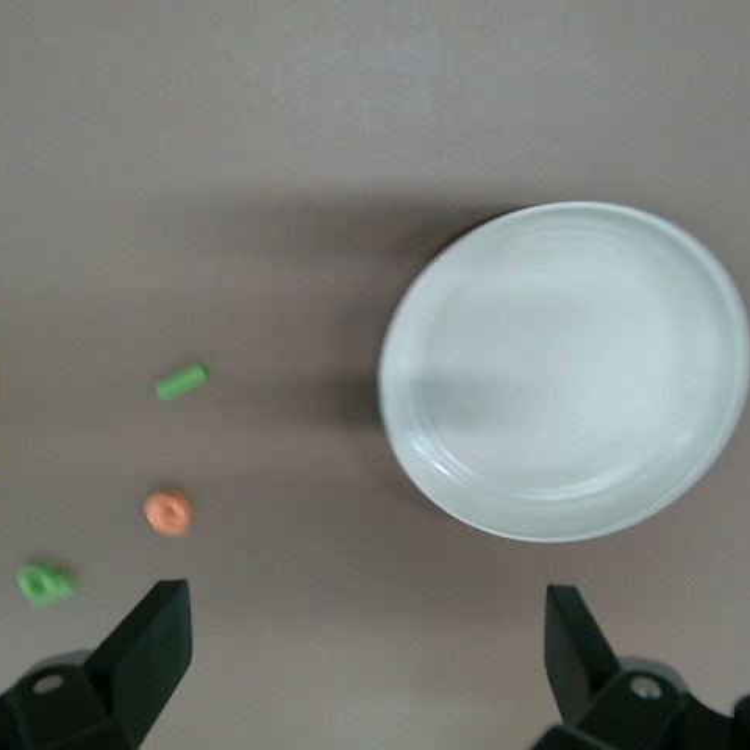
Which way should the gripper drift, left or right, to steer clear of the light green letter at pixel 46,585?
right
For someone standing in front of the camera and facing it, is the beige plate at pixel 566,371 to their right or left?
left
